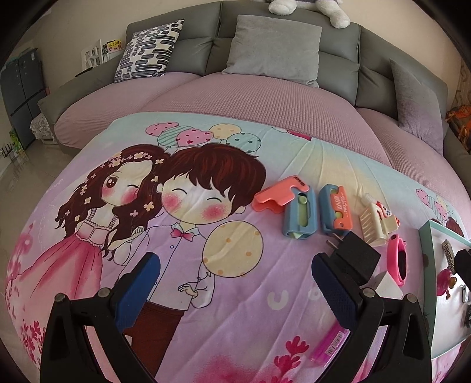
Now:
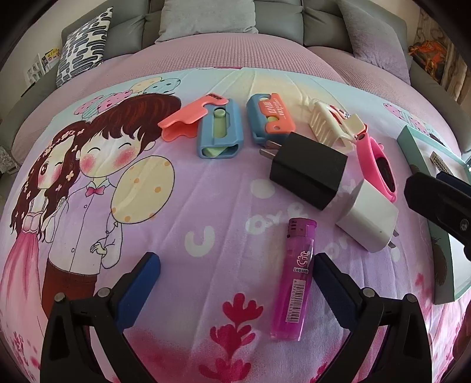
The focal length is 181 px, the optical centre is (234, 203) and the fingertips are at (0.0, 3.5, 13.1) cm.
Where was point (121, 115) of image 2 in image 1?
[207, 163]
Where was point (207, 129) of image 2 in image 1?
[294, 215]
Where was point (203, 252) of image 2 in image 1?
[279, 307]
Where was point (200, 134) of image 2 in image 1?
[287, 217]
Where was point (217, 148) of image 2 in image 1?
[299, 233]
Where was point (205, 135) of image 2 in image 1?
[293, 221]
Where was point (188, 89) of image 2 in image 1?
[269, 155]
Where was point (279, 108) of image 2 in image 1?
[344, 205]
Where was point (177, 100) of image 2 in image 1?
[261, 167]
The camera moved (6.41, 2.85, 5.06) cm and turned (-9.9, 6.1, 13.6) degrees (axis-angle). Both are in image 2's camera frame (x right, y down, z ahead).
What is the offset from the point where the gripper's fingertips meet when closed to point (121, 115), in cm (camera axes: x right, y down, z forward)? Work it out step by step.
In image 1: (207, 163)
Lens distortion: too large to triangulate
Estimated depth ≈ 17.9 cm
Right of the camera ≈ -14.6 cm
Down from the camera ≈ -11.2 cm
From the fingertips = (right, down, depth) - fingertips = (-14.6, -11.2, 17.9) - (0.0, 3.5, 13.1) = (-14.6, -14.7, 4.8) cm
If I closed now, would that point be between the fingertips? no
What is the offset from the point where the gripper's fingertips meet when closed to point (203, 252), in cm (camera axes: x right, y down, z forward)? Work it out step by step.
In image 1: (279, 307)
Lens distortion: too large to triangulate
Estimated depth ≈ 11.2 cm
Right of the camera = (x - centre x) * depth / focal length = (203 - 234) * 11.2 / 181 = -1.9 cm
Down from the camera = (y - centre y) * depth / focal length = (252 - 203) * 11.2 / 181 = 3.0 cm
From the fingertips = (right, down, depth) - fingertips = (-1.9, 3.0, 11.2) - (0.0, 3.5, 13.1) = (-1.9, -0.5, -1.9) cm
If I closed now, would that point be between the fingertips? maybe
